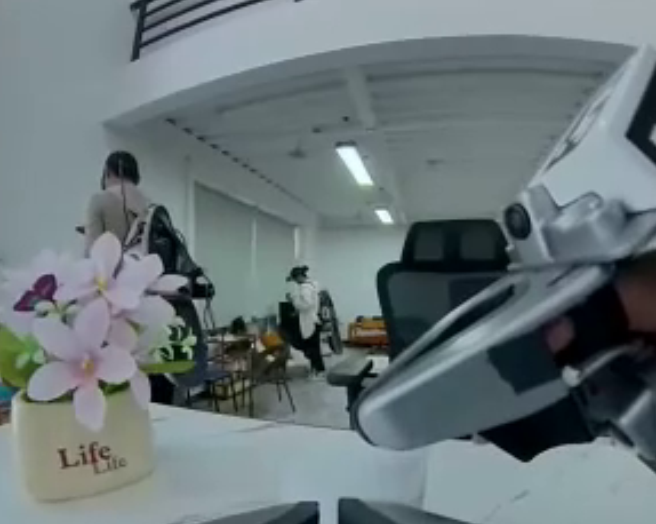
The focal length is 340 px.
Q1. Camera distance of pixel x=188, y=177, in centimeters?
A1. 341.4 cm.

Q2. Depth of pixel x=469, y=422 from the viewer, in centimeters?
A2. 10.3 cm.

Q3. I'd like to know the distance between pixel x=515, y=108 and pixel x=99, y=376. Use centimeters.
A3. 344.7 cm.

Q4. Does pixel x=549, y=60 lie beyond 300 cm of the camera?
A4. No.

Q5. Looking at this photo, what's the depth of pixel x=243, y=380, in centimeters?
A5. 332.4 cm.

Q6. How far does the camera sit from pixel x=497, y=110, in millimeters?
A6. 2869 mm.

